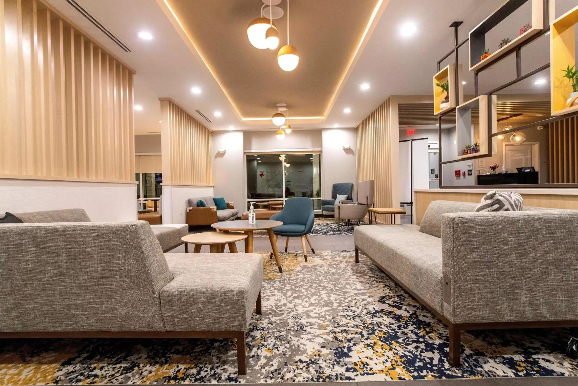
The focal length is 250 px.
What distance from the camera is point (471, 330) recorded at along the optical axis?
4.54 feet

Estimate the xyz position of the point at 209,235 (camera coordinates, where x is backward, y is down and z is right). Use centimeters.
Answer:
(-250, 42, -79)

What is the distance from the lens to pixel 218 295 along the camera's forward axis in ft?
4.04

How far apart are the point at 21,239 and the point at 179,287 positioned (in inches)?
30.3

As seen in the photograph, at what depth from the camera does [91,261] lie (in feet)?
3.93

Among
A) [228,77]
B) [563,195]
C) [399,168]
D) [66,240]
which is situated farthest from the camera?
[399,168]

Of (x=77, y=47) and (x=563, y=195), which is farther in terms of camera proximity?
(x=77, y=47)

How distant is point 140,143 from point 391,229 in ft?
30.0

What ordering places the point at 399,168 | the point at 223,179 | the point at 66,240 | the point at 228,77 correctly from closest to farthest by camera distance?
the point at 66,240 → the point at 228,77 → the point at 399,168 → the point at 223,179

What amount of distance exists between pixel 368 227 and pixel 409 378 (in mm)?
1892

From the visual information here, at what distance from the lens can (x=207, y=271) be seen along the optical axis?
4.80ft

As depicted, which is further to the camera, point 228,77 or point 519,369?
point 228,77

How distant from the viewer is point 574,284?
4.08ft

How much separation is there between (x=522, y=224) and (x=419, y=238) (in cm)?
112

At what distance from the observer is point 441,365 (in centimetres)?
130

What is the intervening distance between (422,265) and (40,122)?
12.0 feet

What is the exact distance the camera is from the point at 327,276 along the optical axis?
2.68 metres

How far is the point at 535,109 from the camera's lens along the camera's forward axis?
6559 mm

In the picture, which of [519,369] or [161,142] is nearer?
[519,369]

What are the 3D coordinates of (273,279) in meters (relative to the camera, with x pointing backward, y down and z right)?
(-2.62, 0.91, -0.17)

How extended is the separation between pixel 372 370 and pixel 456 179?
9.23m

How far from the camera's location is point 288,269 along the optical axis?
296cm

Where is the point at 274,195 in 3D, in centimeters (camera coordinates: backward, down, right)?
(-878, 7, -53)
